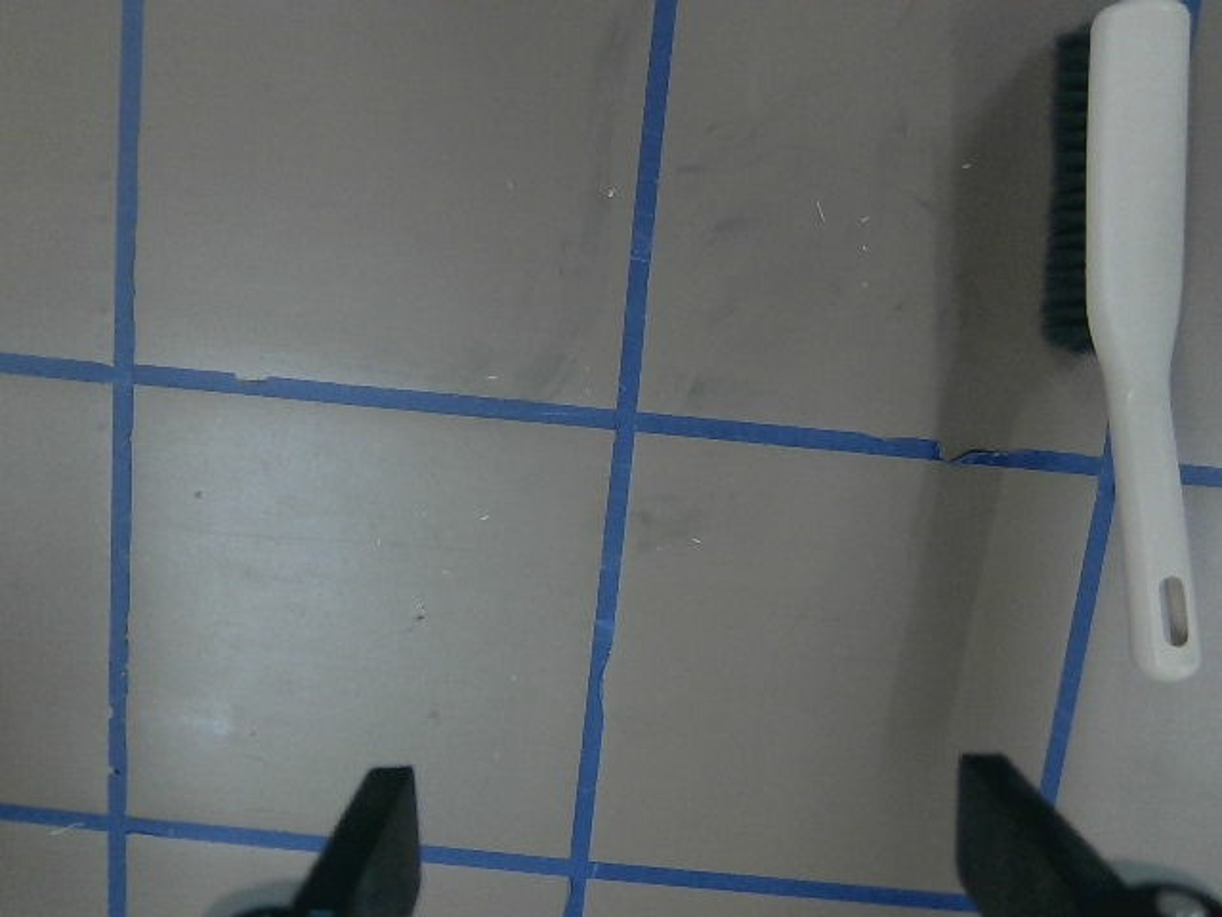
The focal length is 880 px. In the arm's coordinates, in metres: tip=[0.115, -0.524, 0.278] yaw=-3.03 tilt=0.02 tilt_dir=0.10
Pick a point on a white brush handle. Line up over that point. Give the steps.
White brush handle: pixel (1138, 37)
Going straight down, the gripper lands at: (650, 523)
Offset right in the image ≈ 0.197 m
Offset up in the image ≈ 0.206 m
Image right, in the arm's axes = (cos(yaw), sin(yaw)) = (cos(-3.03), sin(-3.03)) = (-0.994, -0.111)
Image up, in the arm's axes = (-sin(yaw), cos(yaw)) = (0.111, -0.994)
Move = offset right × image right + offset up × image up = 0.197 × (-0.994, -0.111) + 0.206 × (0.111, -0.994) = (-0.173, -0.227) m
New position = tip + move = (0.115, -0.524) + (-0.173, -0.227) = (-0.058, -0.751) m
Distance to move = √((-0.173)² + (-0.227)²) = 0.285 m
Already lined up (within 0.02 m)? 0.285 ≥ 0.02, so no
